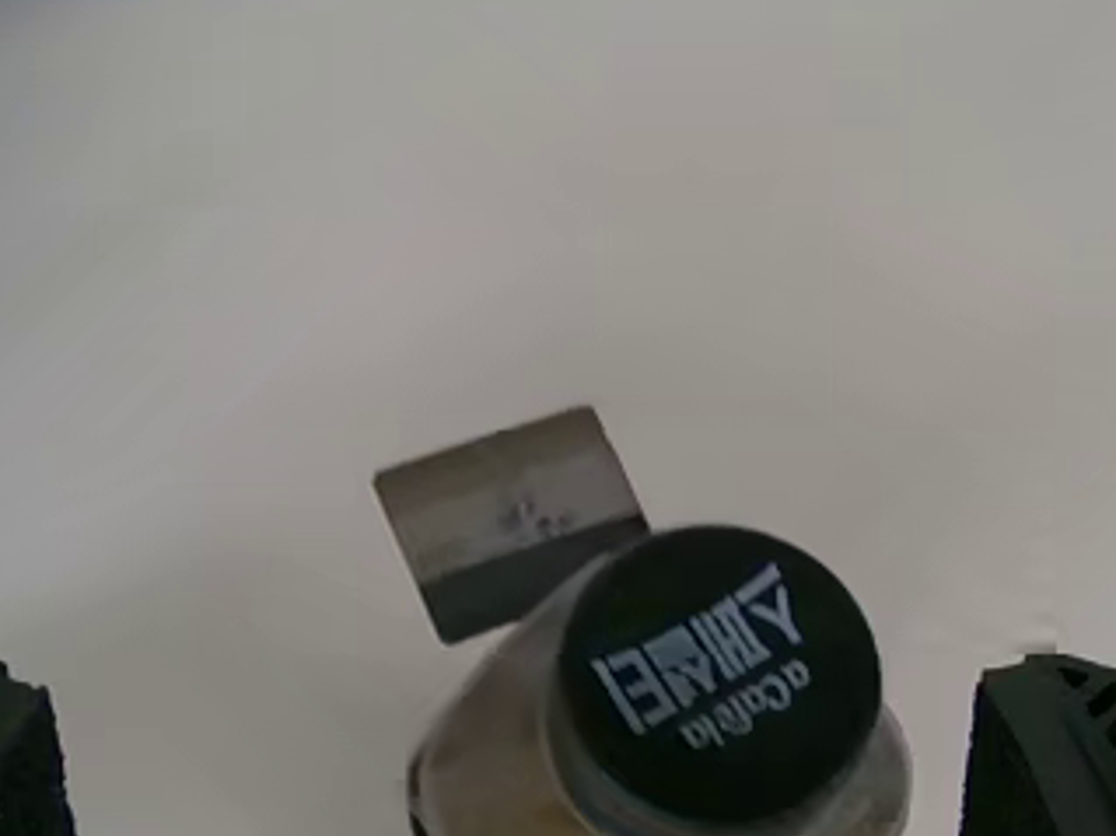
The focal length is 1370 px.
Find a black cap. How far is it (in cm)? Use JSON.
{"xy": [722, 666], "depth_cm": 16.1}
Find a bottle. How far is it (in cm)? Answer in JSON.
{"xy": [659, 792], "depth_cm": 15.3}
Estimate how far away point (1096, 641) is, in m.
0.353
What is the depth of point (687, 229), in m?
0.392
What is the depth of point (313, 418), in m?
0.356
